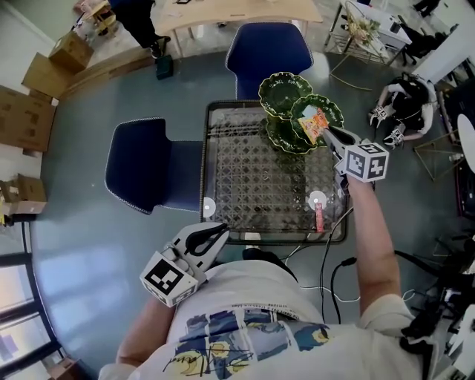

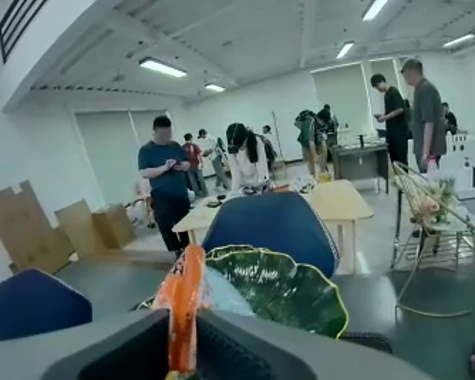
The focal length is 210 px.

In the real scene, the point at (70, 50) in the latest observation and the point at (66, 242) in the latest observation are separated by 2.7 m, point to point.
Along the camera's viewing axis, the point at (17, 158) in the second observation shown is 2.0 m out.
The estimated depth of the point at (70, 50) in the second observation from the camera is 1.9 m.
